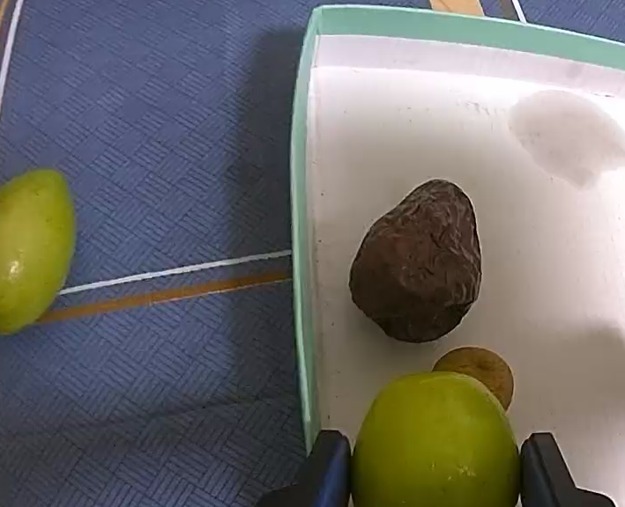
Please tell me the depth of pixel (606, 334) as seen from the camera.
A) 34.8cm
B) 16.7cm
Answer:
B
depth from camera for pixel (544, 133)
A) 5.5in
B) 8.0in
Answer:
B
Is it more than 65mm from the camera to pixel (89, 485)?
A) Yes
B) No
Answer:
A
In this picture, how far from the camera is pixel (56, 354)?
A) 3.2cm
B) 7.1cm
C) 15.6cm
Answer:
C
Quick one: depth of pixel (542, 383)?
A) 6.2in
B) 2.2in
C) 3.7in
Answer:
A
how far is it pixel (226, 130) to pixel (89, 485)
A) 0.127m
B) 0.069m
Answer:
A
